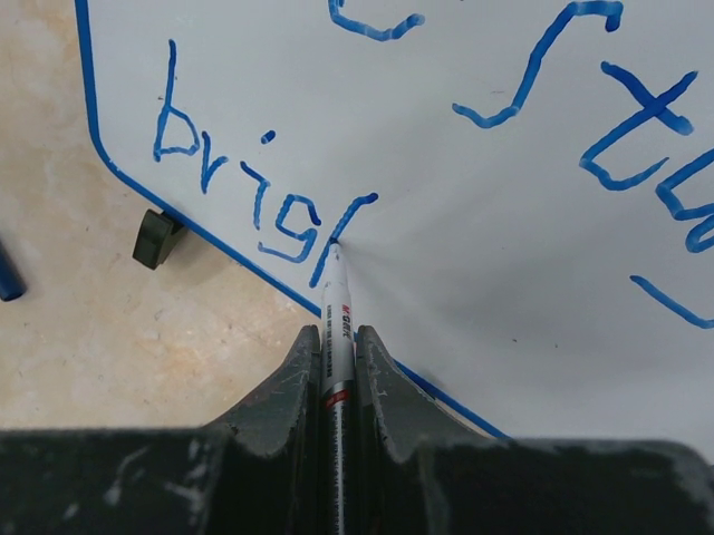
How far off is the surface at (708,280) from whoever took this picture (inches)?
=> about 5 inches
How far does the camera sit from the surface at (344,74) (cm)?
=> about 15 centimetres
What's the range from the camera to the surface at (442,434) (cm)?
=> about 7 centimetres
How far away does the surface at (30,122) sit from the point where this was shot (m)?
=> about 0.27 metres
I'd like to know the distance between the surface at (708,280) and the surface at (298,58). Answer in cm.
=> about 14 centimetres
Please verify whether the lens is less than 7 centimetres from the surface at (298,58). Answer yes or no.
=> no
